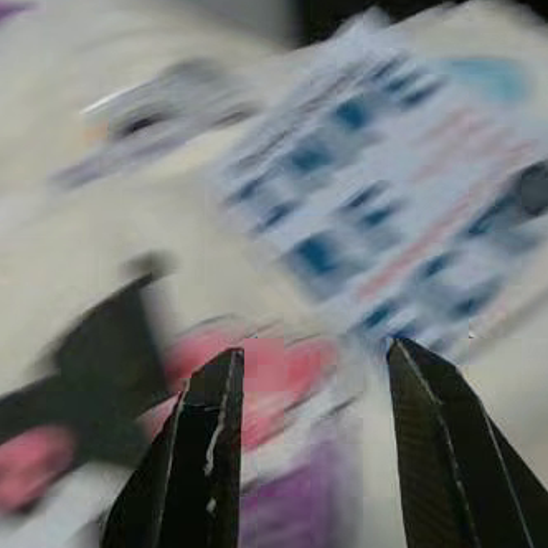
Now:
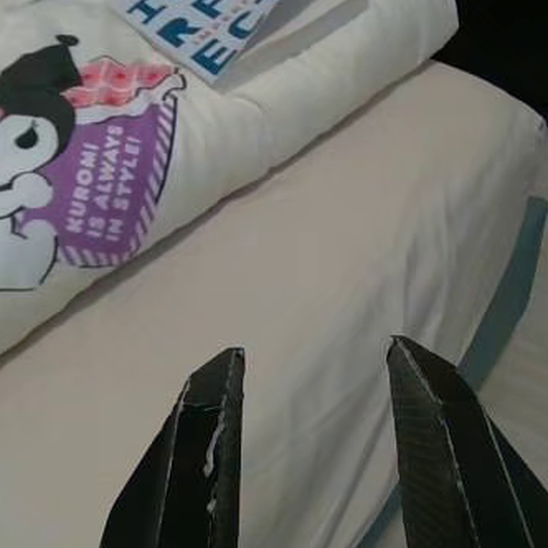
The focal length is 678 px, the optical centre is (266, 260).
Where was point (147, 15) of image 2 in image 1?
[268, 216]
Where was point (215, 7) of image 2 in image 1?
[385, 226]
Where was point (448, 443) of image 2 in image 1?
on the gripper
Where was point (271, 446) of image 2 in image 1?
out of view
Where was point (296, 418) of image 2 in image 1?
out of view
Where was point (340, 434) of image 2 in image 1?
out of view
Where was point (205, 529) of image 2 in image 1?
on the gripper
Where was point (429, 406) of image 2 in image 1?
on the gripper
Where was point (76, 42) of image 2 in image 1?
[166, 273]
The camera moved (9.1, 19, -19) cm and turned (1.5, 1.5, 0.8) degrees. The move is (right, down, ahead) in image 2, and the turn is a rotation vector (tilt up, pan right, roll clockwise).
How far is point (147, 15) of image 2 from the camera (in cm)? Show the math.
Match in image 1: (268, 216)
Lens distortion: small
Corrected for the turn = (268, 216) rotated by (-1.5, -1.5, -0.8) degrees = (250, 234)
Shift in y = 234 - 15 = 219 px
Pixels from centre = 234 - 260 = -26 px
Depth = (focal length * move down - pixels from centre * move ahead) / shift = (678 * 19 - (-26) * (-19)) / 219 = (12882 - 494) / 219 = 12388 / 219 = 56.6 cm
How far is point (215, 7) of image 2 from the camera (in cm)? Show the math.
Match in image 1: (385, 226)
Lens distortion: small
Corrected for the turn = (385, 226) rotated by (-1.5, -1.5, -0.8) degrees = (366, 242)
Shift in y = 242 - 7 = 235 px
Pixels from centre = 242 - 260 = -18 px
Depth = (focal length * move down - pixels from centre * move ahead) / shift = (678 * 19 - (-18) * (-19)) / 235 = (12882 - 342) / 235 = 12540 / 235 = 53.4 cm
